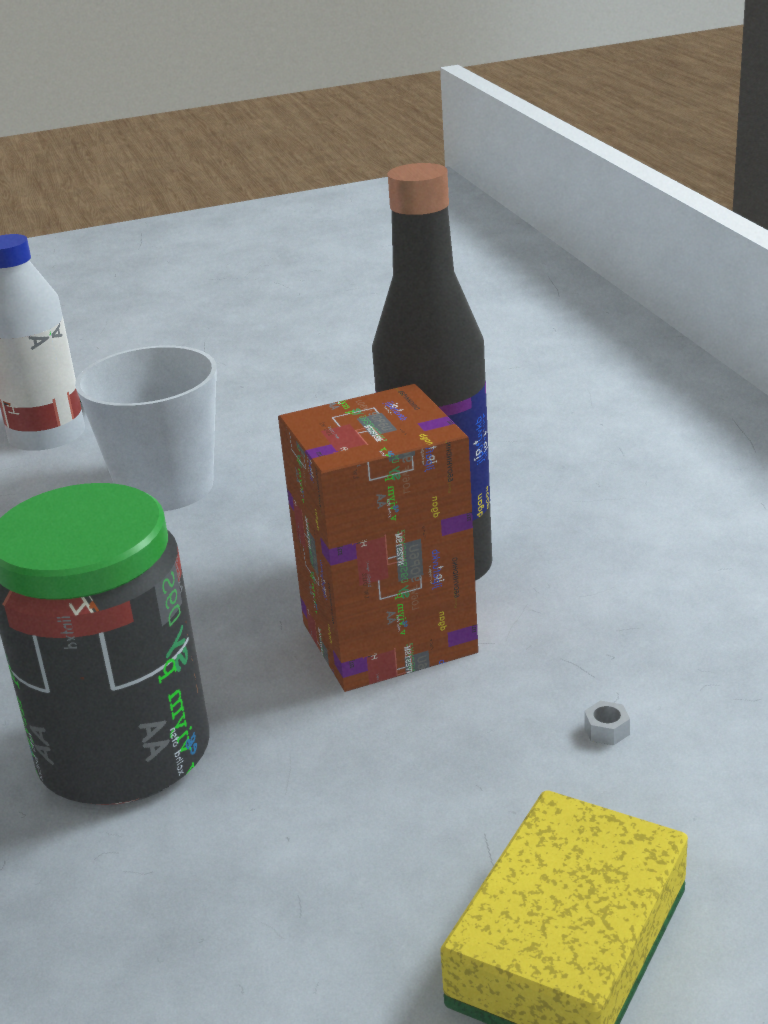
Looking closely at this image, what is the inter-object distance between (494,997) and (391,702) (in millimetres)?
205

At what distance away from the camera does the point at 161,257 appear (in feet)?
4.24

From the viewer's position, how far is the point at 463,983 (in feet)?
1.69

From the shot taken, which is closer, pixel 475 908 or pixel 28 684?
pixel 475 908

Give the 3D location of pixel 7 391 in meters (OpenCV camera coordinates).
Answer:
(-0.259, -0.083, 0.944)

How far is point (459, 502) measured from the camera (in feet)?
2.21

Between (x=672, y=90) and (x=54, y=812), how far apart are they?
15.042 feet

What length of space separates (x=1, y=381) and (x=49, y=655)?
15.74 inches

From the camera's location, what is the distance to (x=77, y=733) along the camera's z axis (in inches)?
24.12

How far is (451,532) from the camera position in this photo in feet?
2.23

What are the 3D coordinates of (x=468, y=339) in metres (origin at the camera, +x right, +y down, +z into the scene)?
(0.044, -0.090, 0.713)

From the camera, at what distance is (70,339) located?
1.14m

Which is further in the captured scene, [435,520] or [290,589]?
[290,589]

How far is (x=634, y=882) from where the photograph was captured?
0.53 m

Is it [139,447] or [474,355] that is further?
[139,447]

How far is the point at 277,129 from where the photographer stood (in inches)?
185.30

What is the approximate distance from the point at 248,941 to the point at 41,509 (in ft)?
0.69
